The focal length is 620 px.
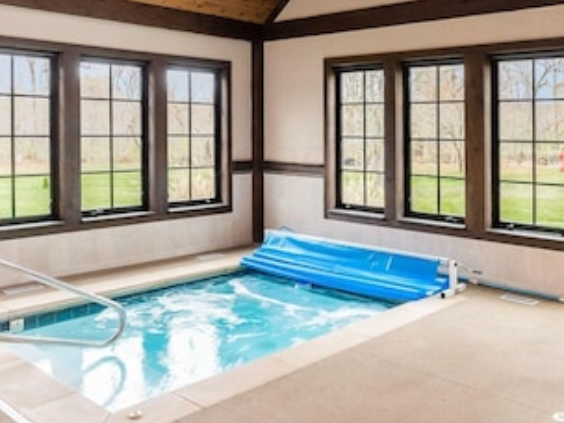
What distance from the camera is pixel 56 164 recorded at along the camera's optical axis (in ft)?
21.3

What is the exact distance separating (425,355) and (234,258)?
11.4 feet

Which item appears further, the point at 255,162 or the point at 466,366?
the point at 255,162

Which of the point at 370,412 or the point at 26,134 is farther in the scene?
the point at 26,134

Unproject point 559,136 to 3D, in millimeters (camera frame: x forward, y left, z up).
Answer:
(5486, -2513, 684)

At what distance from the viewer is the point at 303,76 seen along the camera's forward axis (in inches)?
299

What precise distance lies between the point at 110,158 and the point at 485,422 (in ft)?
16.4

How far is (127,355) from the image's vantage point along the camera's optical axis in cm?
478

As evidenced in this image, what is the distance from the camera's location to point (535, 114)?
5.65 meters

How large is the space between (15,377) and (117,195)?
331 cm

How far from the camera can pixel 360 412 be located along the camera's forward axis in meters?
3.45

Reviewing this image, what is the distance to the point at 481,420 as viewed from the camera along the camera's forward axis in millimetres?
3339

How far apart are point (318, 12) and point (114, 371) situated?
15.7 feet

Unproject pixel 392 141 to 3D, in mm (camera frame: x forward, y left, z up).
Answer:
(6728, -1212, 769)

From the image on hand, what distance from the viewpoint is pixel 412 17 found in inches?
250

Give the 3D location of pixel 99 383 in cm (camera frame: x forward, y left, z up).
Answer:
(429, 119, -112)

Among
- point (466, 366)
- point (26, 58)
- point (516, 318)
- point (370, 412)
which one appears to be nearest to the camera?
point (370, 412)

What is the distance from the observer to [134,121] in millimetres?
7150

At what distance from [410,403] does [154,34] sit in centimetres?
514

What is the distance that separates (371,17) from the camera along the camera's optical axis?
6724mm

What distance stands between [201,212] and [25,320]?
8.93ft

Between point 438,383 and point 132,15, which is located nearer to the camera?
point 438,383

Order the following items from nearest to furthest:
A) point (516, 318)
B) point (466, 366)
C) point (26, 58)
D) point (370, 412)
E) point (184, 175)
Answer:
point (370, 412) → point (466, 366) → point (516, 318) → point (26, 58) → point (184, 175)
